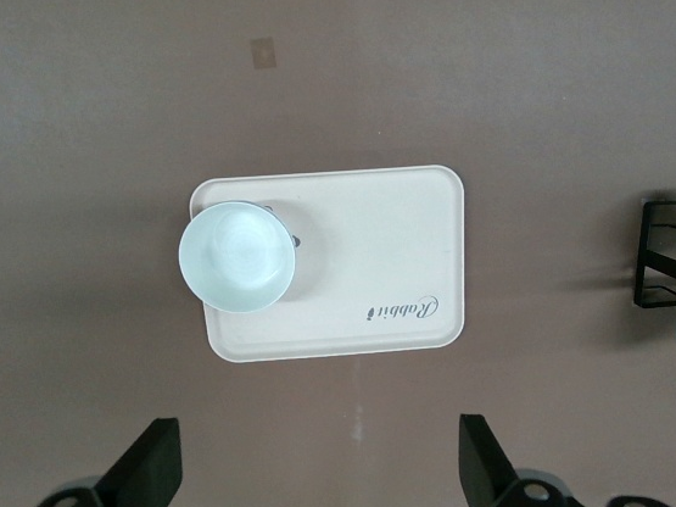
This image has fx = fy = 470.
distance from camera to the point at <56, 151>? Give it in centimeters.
51.4 centimeters
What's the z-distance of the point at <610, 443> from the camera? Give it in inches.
24.6 inches
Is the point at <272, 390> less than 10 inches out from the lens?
no
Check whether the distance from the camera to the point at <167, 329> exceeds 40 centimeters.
yes
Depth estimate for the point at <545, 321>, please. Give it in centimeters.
57.8 centimeters
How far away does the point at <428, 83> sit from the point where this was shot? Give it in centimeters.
50.4 centimeters
